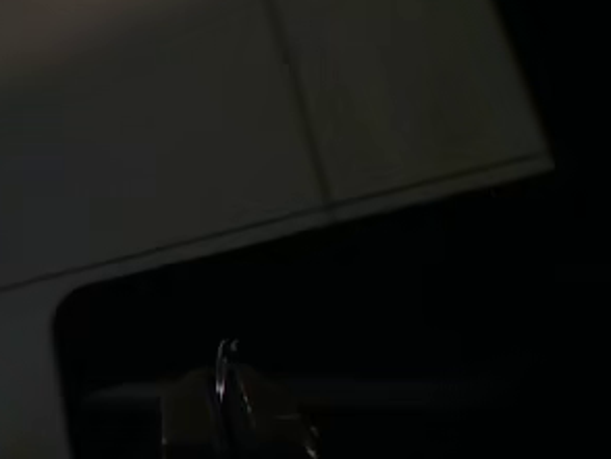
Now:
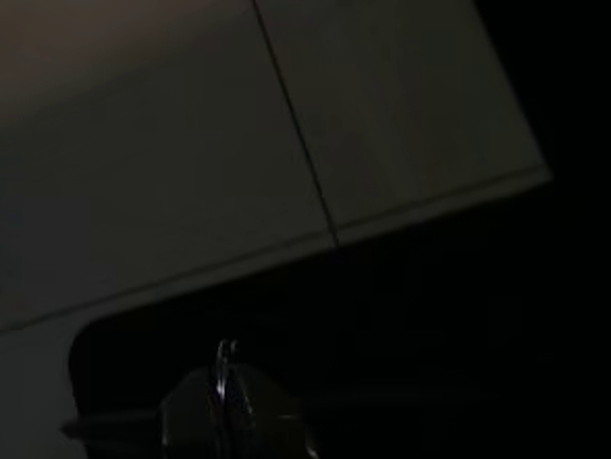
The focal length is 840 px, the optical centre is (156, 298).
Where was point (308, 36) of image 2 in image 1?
[315, 8]
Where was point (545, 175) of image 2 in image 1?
[548, 162]
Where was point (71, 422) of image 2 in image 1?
[52, 387]
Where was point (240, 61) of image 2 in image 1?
[243, 30]
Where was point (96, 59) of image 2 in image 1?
[97, 21]
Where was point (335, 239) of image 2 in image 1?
[331, 218]
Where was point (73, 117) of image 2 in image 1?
[70, 79]
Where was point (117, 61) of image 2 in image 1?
[118, 24]
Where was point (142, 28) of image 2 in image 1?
out of view
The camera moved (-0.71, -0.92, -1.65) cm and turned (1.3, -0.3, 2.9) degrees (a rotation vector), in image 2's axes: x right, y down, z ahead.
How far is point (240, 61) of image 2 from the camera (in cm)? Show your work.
Same point in image 1: (243, 30)
Lens distortion: small
With the camera's turn undone = (243, 30) rotated by (-1.3, 0.3, -2.9) degrees = (234, 47)
Disparity in y = 47 - 61 = -14 px
Pixels from centre = 47 - 298 = -251 px
Depth = (focal length × move down - pixels from centre × move ahead) / disparity = (840 × (-0.92) - (-251) × (-1.65)) / (-14) = (-772.8 - 414.15) / (-14) = -1186.95 / (-14) = 84.8 cm
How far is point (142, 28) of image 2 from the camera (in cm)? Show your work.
Same point in image 1: out of view, so can't triangulate
Estimated depth ≈ 88.0 cm
